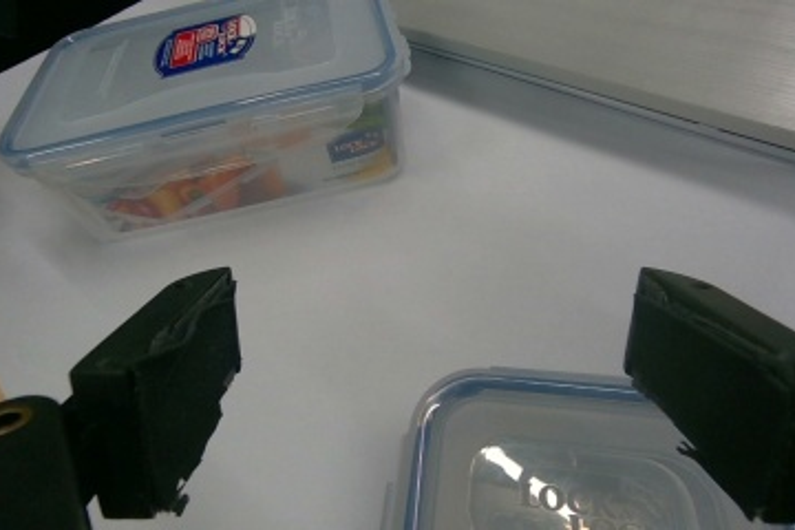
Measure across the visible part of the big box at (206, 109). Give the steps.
True size ≈ 19.2 cm
Opposite edges: (1, 153), (409, 66)
Apparent size = sqrt((409 - 1)^2 + (153 - 66)^2) = 417 px
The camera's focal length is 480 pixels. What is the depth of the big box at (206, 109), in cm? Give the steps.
Distance from the camera = focal length * true size / apparent size = 480 * 19.2 / 417 = 22.1 cm
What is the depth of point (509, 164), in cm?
26.2
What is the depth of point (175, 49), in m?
0.26
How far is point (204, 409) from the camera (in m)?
0.08
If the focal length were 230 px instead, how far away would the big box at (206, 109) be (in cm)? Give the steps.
Distance from the camera = focal length * true size / apparent size = 230 * 19.2 / 417 = 10.6 cm
